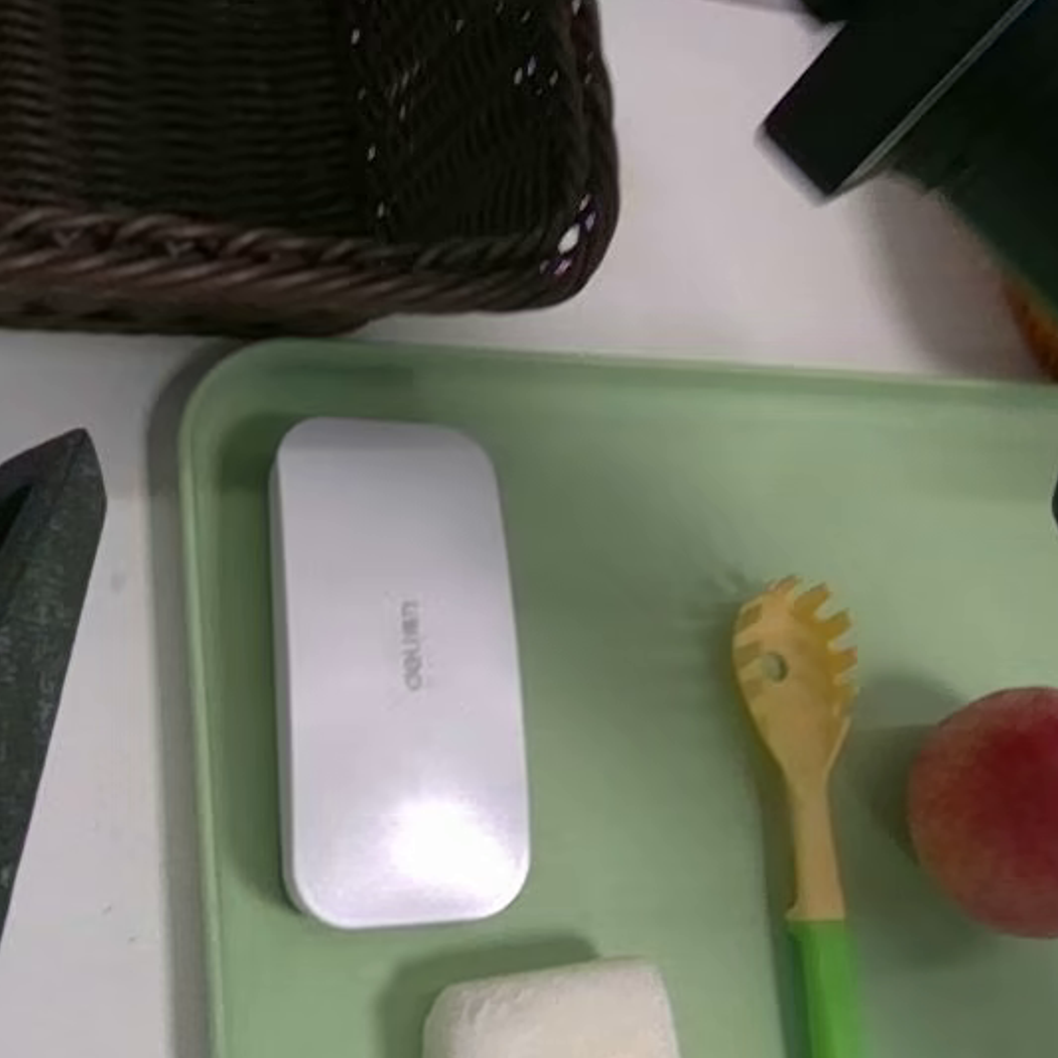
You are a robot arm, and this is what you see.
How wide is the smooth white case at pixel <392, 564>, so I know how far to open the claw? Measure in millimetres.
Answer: 61 millimetres
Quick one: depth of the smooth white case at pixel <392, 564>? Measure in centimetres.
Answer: 33.0 centimetres
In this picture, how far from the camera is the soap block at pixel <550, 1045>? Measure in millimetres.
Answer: 305 millimetres
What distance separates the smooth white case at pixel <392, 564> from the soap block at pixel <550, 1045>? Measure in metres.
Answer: 0.123 metres
